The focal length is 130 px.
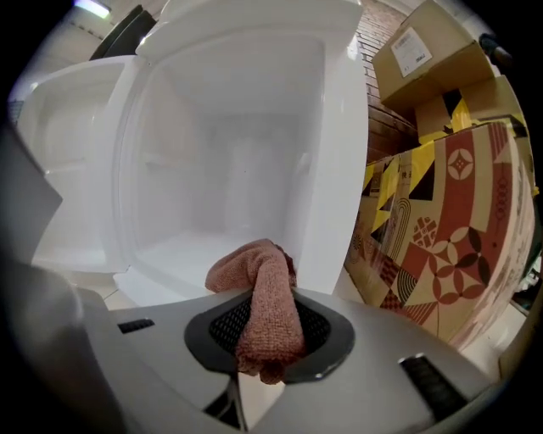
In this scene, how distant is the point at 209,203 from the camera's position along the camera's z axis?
27.0cm

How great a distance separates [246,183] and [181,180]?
12.9 centimetres

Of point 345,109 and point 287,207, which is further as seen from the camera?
point 287,207

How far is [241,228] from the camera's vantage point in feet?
0.91

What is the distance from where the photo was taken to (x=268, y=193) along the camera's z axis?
0.843ft

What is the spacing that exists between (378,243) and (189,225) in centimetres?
39.0

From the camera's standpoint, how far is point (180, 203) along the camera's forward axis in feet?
0.71

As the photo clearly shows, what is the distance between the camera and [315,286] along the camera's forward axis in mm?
105

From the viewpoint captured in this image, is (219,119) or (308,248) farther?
(219,119)

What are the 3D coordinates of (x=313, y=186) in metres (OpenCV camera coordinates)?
(0.031, -0.023, 0.091)

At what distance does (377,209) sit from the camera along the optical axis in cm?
22.8

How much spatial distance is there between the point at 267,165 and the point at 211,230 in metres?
0.19

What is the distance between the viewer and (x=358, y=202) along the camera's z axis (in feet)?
0.28

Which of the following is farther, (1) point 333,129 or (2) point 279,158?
(2) point 279,158

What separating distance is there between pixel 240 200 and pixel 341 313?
0.824 ft

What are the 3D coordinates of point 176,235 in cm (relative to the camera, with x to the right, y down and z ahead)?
(-18.7, 3.6, 21.4)

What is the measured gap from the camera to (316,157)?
8.9 cm

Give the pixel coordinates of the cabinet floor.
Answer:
(187, 245)

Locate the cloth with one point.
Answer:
(254, 267)
